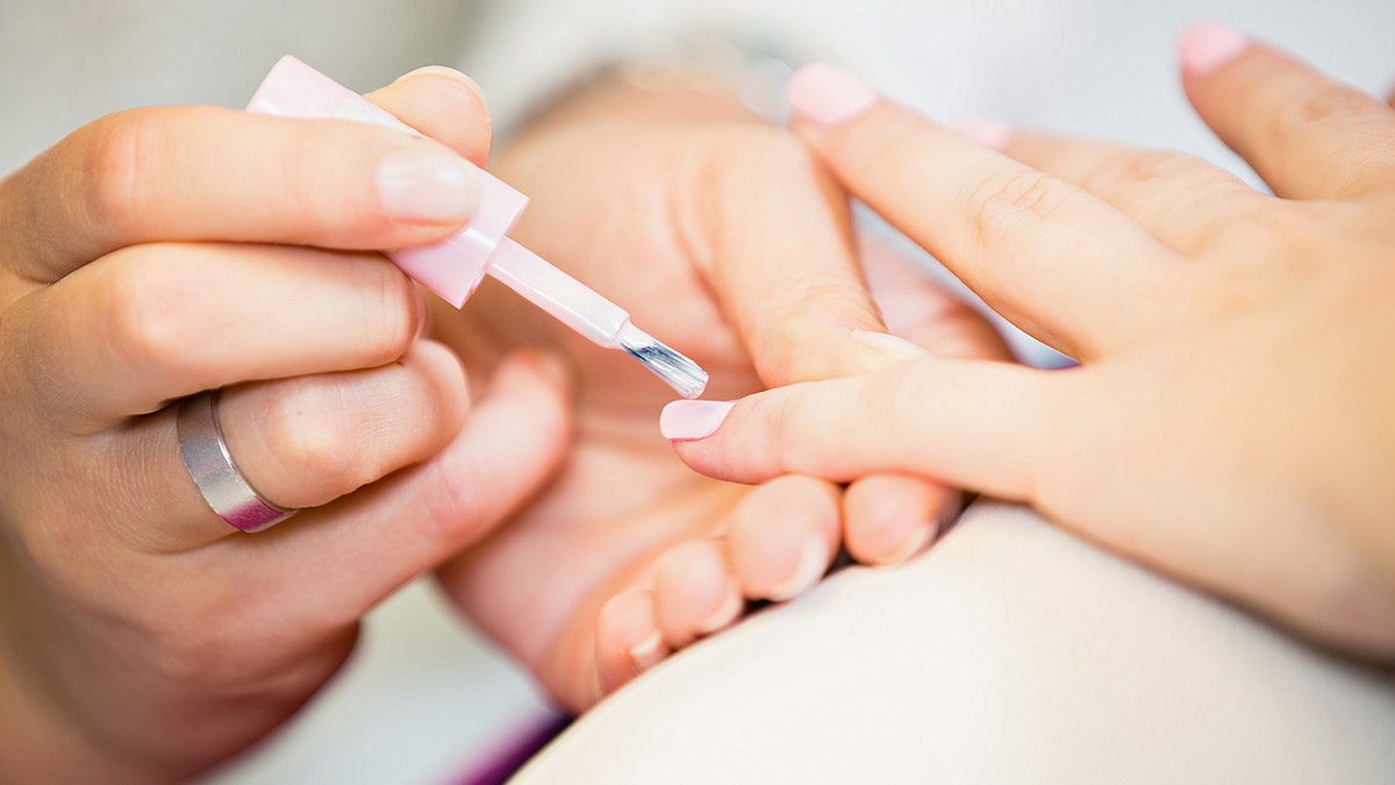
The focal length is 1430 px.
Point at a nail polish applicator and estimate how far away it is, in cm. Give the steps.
Position in the image: (481, 238)
Edges: (267, 76), (699, 394)
Apparent span = sqrt((699 - 267)^2 + (394 - 76)^2) = 536 px
True span: about 6.4 cm
Distance from the camera = focal length * true span / apparent span = 1430 * 6.4 / 536 = 17.1 cm
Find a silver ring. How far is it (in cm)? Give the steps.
Position in the image: (221, 468)
Edges: (181, 402), (257, 529)
Apparent span = sqrt((257 - 181)^2 + (529 - 402)^2) = 148 px
True span: about 1.9 cm
Distance from the camera = focal length * true span / apparent span = 1430 * 1.9 / 148 = 18.4 cm
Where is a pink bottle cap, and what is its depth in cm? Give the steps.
Position in the image: (417, 262)
Edges: (274, 66), (487, 264)
Apparent span = sqrt((487 - 274)^2 + (264 - 66)^2) = 291 px
True span: about 3.4 cm
Distance from the camera = focal length * true span / apparent span = 1430 * 3.4 / 291 = 16.7 cm
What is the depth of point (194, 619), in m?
0.206
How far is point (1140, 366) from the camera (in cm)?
15.8
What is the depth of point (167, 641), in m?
0.208
